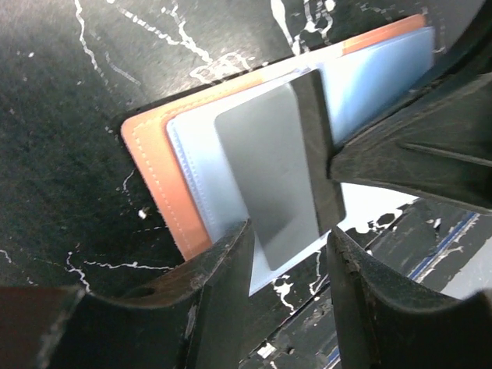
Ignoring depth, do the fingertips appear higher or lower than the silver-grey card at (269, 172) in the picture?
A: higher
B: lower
B
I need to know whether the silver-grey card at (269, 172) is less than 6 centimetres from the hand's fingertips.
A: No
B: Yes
B
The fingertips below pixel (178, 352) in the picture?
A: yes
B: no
B
